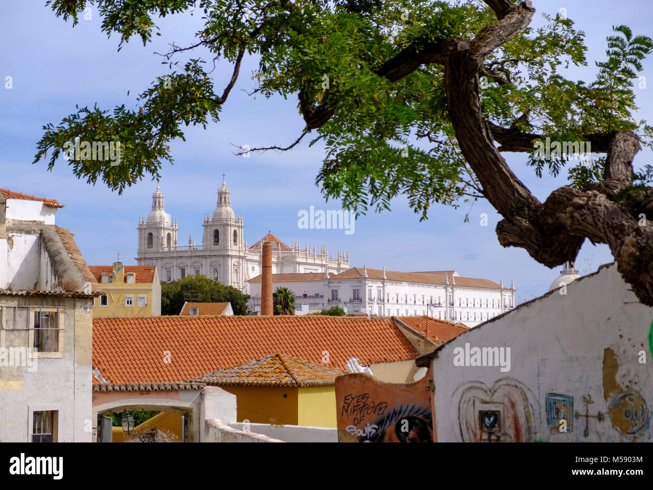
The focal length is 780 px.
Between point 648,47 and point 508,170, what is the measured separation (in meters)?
1.86

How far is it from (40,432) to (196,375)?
25.8ft

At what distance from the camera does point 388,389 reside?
53.5 ft

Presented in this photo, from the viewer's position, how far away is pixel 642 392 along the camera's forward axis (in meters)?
10.1

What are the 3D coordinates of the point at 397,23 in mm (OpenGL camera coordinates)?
(780, 2441, -8617)

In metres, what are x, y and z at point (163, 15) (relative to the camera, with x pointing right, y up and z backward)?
(-1.56, 2.20, -7.49)

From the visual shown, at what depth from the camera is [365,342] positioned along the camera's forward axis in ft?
99.6

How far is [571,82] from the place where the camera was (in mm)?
8290

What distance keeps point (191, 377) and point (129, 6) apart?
65.7 ft

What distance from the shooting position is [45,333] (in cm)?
1922

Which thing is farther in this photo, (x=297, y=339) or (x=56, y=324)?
(x=297, y=339)

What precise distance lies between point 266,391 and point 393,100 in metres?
15.8

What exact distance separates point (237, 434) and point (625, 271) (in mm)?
13407

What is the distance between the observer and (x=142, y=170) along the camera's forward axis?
7617 mm

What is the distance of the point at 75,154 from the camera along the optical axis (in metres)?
7.08

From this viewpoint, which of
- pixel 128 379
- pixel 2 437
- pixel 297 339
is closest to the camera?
pixel 2 437

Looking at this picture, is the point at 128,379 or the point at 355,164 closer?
the point at 355,164

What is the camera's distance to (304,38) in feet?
22.7

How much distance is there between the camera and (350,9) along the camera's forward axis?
8.85 meters

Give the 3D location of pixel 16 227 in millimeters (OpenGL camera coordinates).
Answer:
(-9344, 516, -23528)

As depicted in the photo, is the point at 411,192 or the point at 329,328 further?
the point at 329,328

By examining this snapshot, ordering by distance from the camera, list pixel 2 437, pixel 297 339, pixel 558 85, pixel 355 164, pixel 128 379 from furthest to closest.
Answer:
pixel 297 339 > pixel 128 379 > pixel 2 437 > pixel 558 85 > pixel 355 164

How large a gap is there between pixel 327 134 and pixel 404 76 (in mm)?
1309
